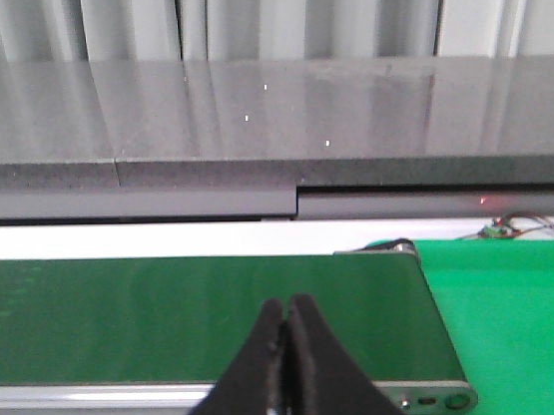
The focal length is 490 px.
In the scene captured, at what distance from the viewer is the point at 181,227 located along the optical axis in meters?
0.633

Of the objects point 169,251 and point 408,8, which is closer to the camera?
point 169,251

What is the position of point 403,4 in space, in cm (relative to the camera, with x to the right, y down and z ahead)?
(27.2, -43.5, 105.1)

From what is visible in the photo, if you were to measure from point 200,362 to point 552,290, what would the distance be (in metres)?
0.374

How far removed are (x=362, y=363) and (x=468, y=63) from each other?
0.838 metres

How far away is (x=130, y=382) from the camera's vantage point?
0.331m

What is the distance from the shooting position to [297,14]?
1084 mm

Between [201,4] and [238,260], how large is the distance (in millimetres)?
808

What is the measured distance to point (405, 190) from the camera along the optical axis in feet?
2.084

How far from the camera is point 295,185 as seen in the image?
609 mm

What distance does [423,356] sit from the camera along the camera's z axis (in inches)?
13.46

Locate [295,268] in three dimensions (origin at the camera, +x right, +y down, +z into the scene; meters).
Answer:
(0.017, 0.054, 0.436)

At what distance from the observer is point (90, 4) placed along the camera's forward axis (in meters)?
1.076

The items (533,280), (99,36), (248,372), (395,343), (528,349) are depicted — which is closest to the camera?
(248,372)

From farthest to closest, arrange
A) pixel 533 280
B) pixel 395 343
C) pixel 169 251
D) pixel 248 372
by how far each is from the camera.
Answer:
pixel 169 251, pixel 533 280, pixel 395 343, pixel 248 372

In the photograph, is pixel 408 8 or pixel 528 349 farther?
pixel 408 8

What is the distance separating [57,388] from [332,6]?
968 millimetres

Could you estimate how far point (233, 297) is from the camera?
404 mm

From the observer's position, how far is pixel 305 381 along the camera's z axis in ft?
0.261

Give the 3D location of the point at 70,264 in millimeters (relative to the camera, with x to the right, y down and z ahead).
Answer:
(-187, 52, 451)

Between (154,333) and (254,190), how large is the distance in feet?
0.941

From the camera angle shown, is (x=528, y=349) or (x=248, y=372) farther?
(x=528, y=349)

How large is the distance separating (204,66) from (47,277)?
2.220 ft
